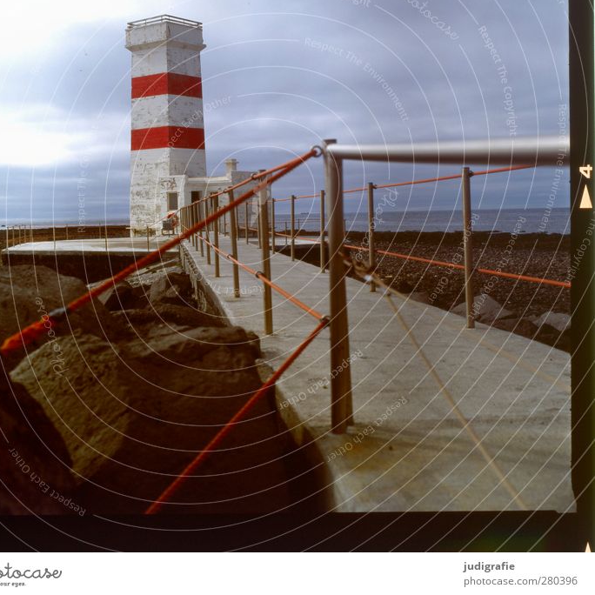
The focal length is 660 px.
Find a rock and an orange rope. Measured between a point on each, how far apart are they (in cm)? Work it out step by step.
Rock: pixel (157, 417), depth ≈ 264.2 cm
Orange rope: pixel (138, 265), depth ≈ 239.8 cm
Gap across the image ≈ 62.1 cm
Depth gap = 264.2 - 239.8 = 24.4 cm
Distance = sqrt(gap across the image^2 + depth gap^2) = sqrt(62.1^2 + 24.4^2) = 66.7 cm
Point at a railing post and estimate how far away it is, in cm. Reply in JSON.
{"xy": [338, 297], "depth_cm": 222.2}
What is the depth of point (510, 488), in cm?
204.5
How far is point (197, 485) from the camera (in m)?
2.469
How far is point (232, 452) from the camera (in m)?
2.571
